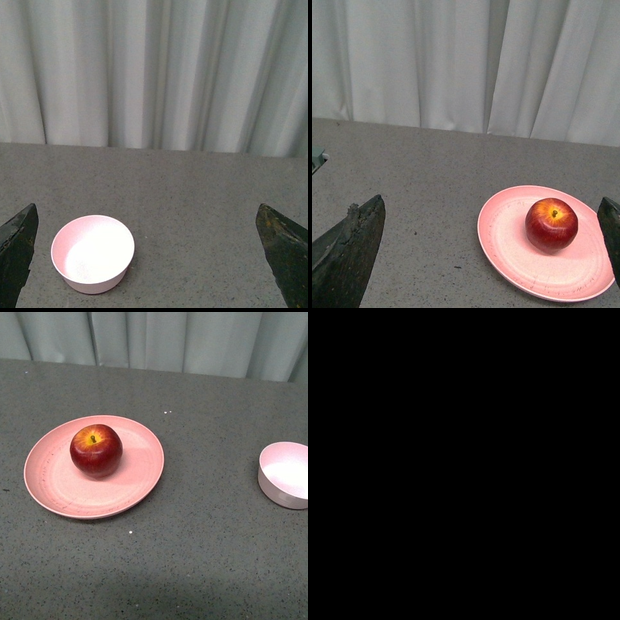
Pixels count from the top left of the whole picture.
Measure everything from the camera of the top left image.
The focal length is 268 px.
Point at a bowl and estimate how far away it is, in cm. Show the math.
Location: (94, 253)
Opposite edges: (66, 225), (121, 279)
Size in the image = √((121 − 66)² + (279 − 225)²) = 77 px
True size ≈ 11.7 cm
Distance from the camera = focal length × true size ÷ size in the image = 268 × 11.7 ÷ 77 = 40.7 cm
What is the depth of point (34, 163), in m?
0.670
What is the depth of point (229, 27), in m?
0.605
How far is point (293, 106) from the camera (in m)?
0.657
